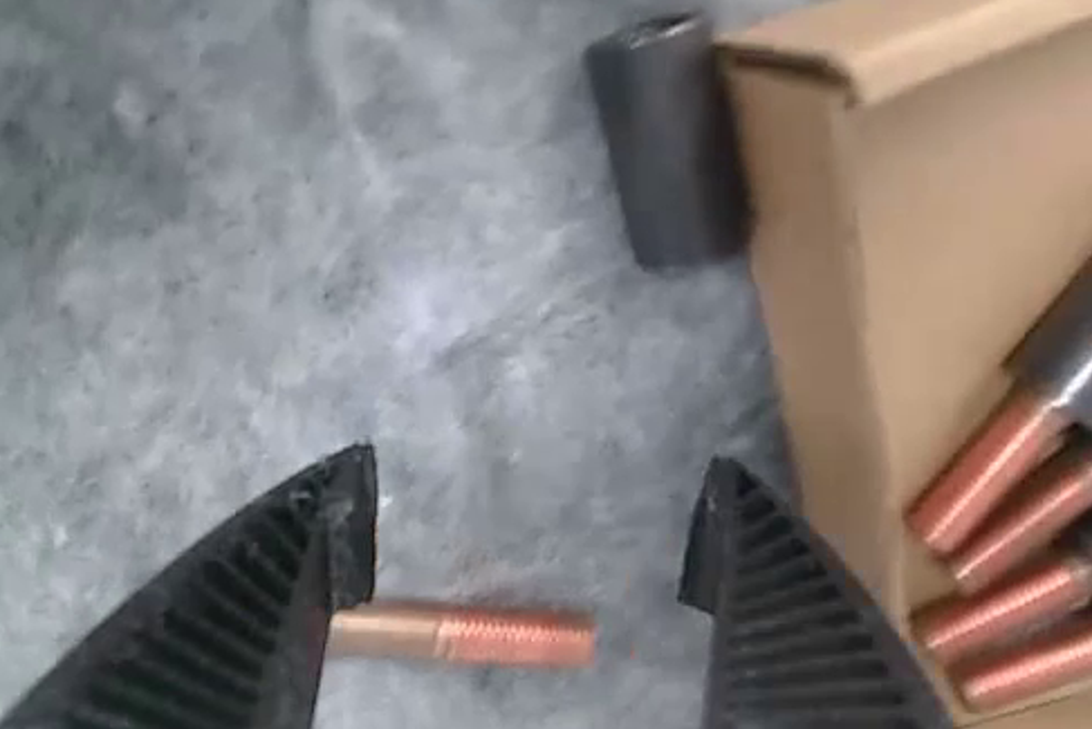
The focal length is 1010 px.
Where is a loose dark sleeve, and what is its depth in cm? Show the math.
Location: (671, 137)
Opposite edges: (610, 156), (735, 128)
Span in the image = sqrt((735 - 610)**2 + (156 - 128)**2) = 128 px
True span ~ 1.9 cm
Distance = focal length * true span / span in the image = 1010 * 1.9 / 128 = 15.0 cm
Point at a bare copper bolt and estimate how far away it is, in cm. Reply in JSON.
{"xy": [465, 633], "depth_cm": 17.6}
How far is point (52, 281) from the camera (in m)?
0.154
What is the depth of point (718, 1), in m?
0.155
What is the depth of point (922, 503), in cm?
18.3
